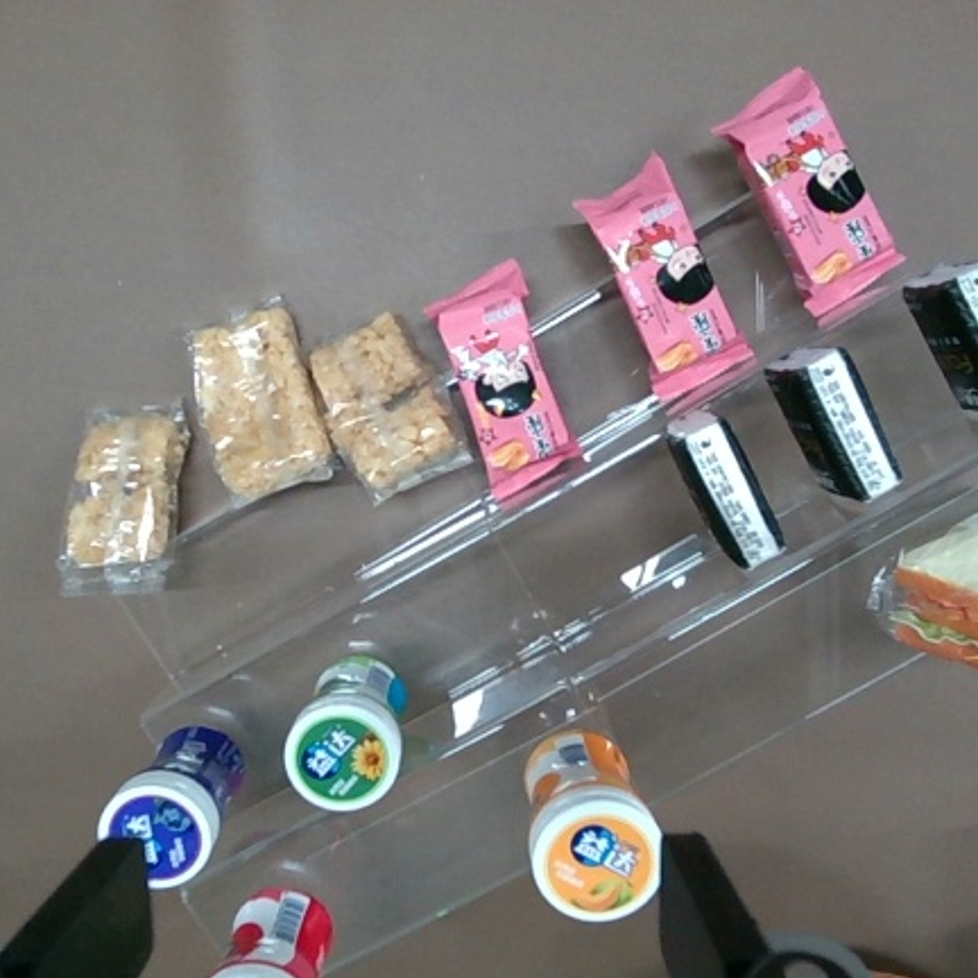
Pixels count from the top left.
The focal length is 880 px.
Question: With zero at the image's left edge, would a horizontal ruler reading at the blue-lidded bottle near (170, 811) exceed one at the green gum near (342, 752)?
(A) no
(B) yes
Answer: (A) no

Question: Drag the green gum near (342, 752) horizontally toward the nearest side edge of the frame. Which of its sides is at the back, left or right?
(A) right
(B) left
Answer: (A) right

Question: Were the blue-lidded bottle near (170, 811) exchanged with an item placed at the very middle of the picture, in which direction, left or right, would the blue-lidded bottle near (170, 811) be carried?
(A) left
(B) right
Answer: (B) right

